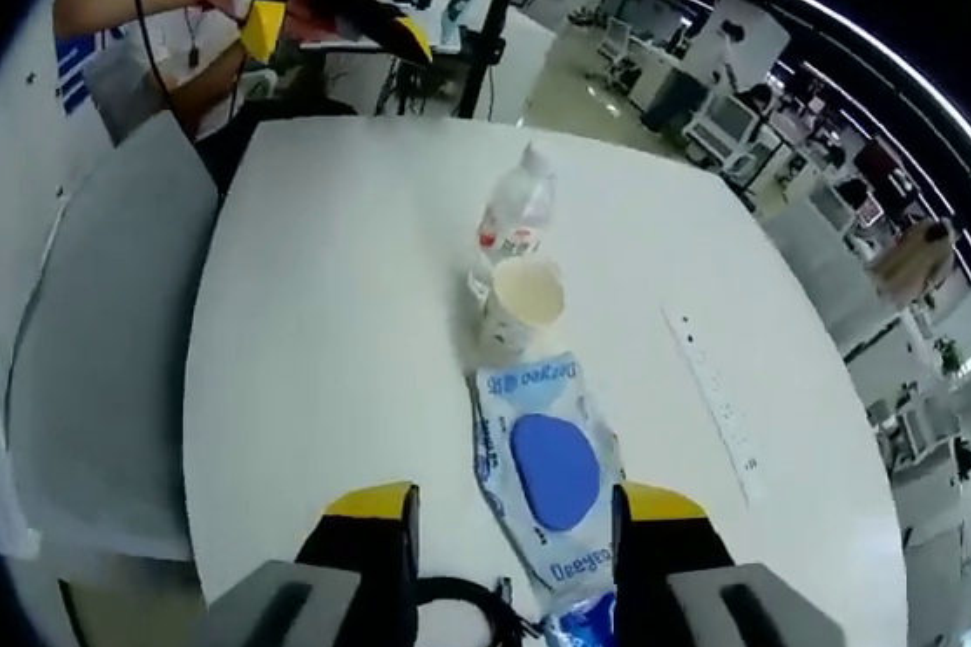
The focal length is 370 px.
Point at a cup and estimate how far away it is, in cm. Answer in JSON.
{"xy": [525, 306], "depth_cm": 30.1}
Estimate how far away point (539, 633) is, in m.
0.206
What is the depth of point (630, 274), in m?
0.494
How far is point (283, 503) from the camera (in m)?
0.222
